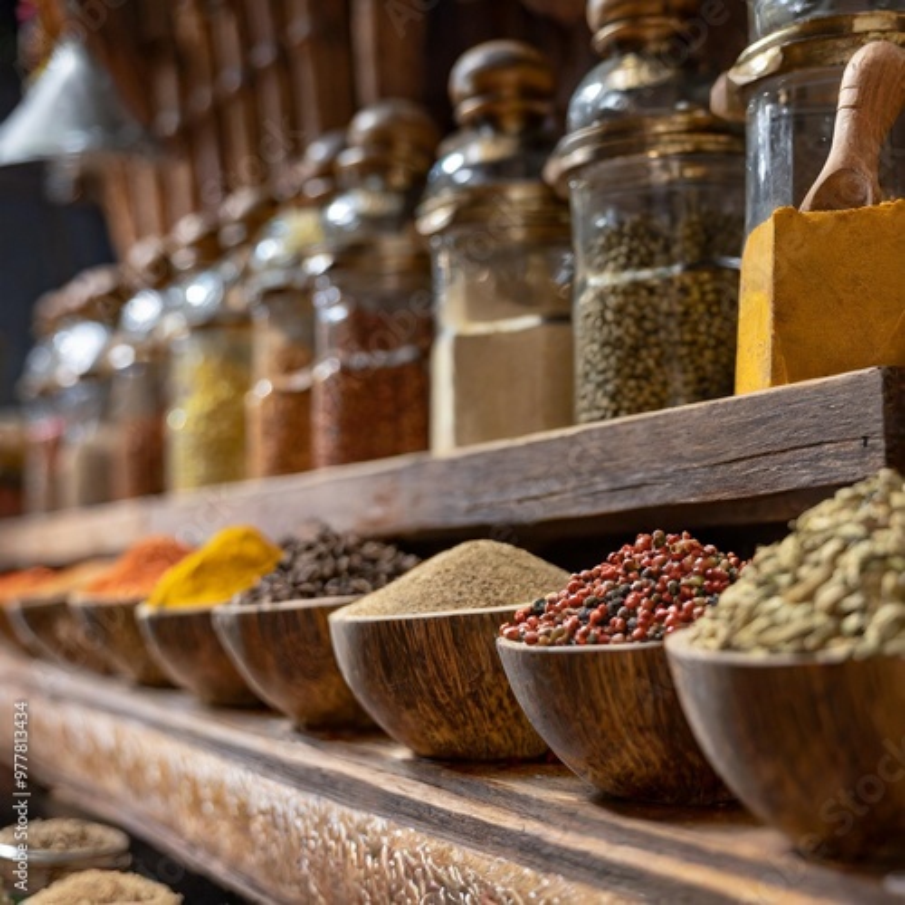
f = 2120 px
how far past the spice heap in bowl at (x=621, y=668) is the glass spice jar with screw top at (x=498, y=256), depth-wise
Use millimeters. 382 millimetres
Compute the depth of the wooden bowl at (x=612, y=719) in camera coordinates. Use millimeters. 866 millimetres
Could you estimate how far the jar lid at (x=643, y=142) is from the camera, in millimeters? 1106 millimetres
